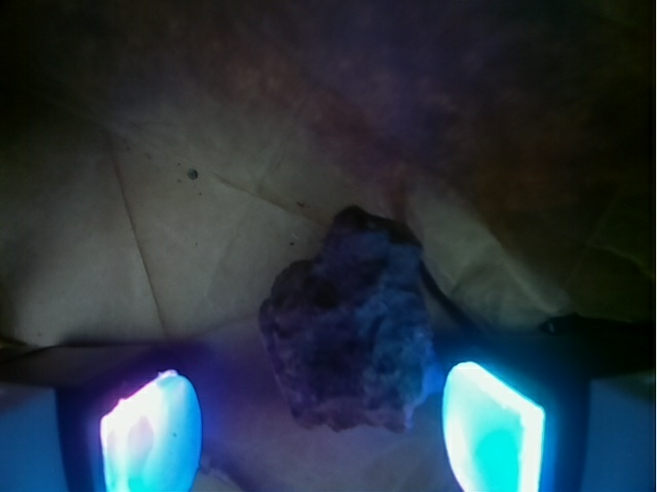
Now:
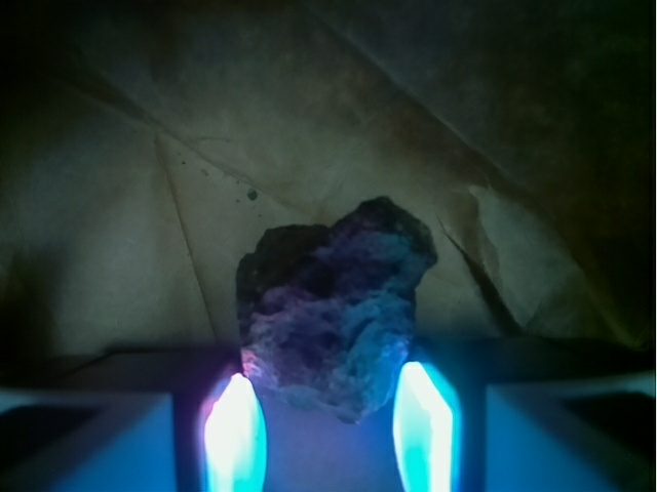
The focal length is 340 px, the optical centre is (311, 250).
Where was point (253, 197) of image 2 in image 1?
[193, 176]
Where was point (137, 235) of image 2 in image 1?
[84, 214]
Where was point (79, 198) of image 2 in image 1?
[33, 182]
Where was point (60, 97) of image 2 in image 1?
[18, 94]
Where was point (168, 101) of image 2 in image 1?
[113, 92]
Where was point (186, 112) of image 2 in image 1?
[129, 100]
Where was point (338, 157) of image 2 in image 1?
[272, 137]
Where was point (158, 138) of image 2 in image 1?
[104, 126]
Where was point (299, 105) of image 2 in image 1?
[232, 89]
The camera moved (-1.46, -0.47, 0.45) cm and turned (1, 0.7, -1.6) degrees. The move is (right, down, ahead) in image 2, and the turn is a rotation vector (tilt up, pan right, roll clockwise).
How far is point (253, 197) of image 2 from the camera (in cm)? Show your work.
Match in image 1: (193, 176)
Lens distortion: small
Without the rotation = (193, 176) rotated by (-1, -0.7, 1.6) degrees = (191, 179)
Parallax in x = 191 - 253 = -62 px
Pixels from centre = 191 - 311 = -120 px
Depth = (focal length * move right - pixels from centre * move ahead) / parallax = (340 * (-1.46) - (-120) * 0.45) / (-62) = (-496.4 - (-54)) / (-62) = -442.4 / (-62) = 7.1 cm
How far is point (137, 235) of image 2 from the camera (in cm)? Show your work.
Match in image 1: (84, 214)
Lens distortion: too large to triangulate
Estimated depth ≈ 6.2 cm
